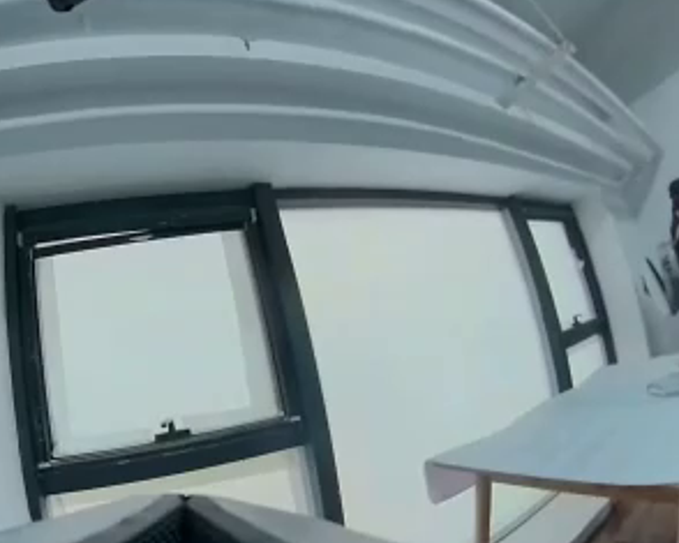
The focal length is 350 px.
Prompt: Which of the spot at pixel (391,125) or the spot at pixel (135,28) is the shorter distance from the camera?
Response: The spot at pixel (135,28)

Prompt: Which of the spot at pixel (403,447) or the spot at pixel (262,419) is the shorter distance from the camera?
Response: The spot at pixel (262,419)

Prompt: Which of the spot at pixel (349,421) or the spot at pixel (326,447) is the shorter distance from the camera?
Response: The spot at pixel (326,447)

